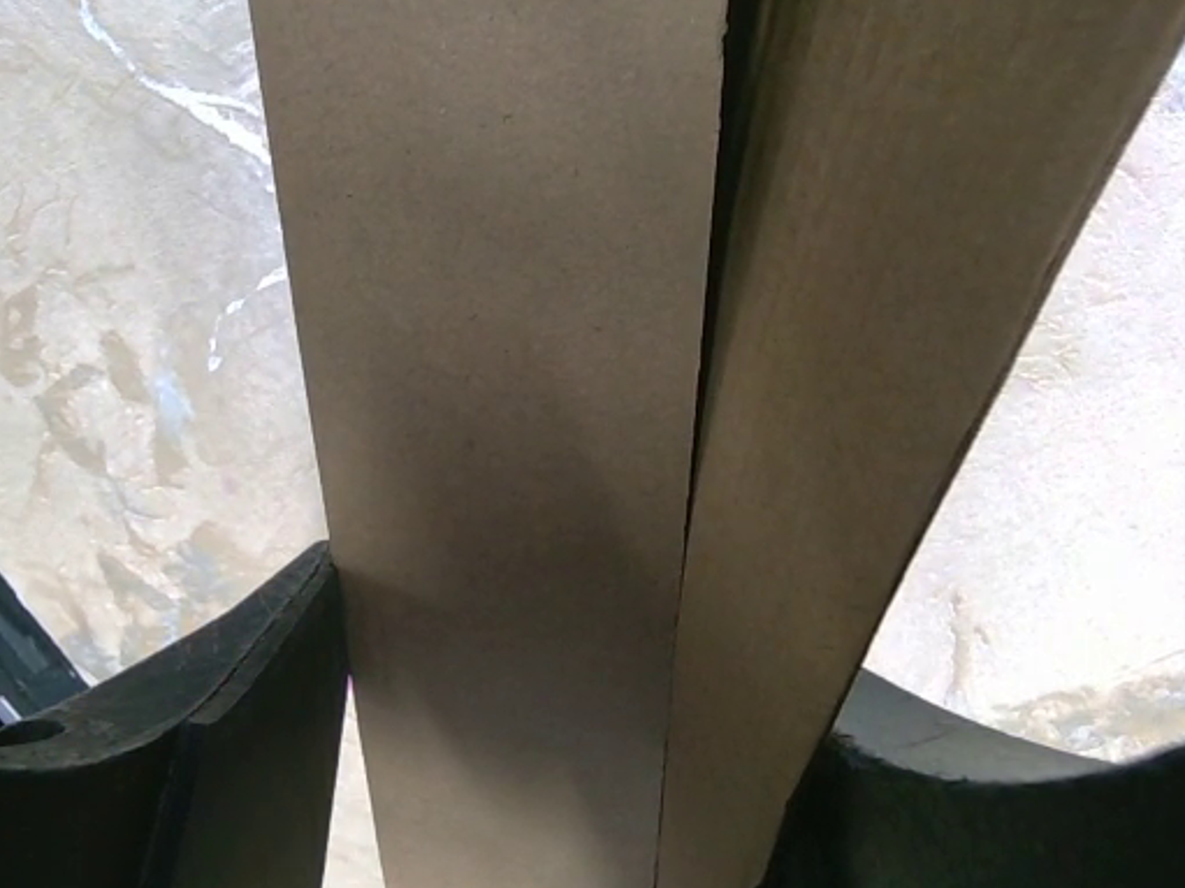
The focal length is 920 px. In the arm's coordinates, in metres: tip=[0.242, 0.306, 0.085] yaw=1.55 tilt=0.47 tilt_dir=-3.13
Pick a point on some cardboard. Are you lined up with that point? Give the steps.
Cardboard: at (492, 73)
Going straight down, the gripper lands at: (506, 555)
Error right in the image ≈ -0.001 m
Error up in the image ≈ 0.074 m
Image right, in the arm's axes = (cos(yaw), sin(yaw)) = (cos(1.55), sin(1.55)) = (0.021, 1.000)
Image up, in the arm's axes = (-sin(yaw), cos(yaw)) = (-1.000, 0.021)
Move = error right × image right + error up × image up = -0.001 × (0.021, 1.000) + 0.074 × (-1.000, 0.021) = (-0.074, 0.001) m
Target = tip + move = (0.242, 0.306) + (-0.074, 0.001) = (0.168, 0.307) m
Length of the move = √((-0.074)² + 0.001²) = 0.074 m
Lined up (within 0.02 m)? 0.074 ≥ 0.02, so no
